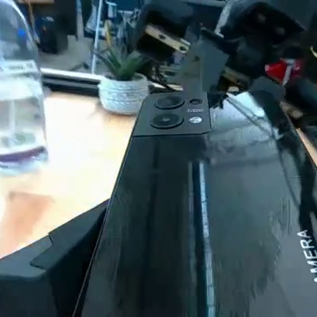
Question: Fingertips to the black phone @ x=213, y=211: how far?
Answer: 0.5 inches.

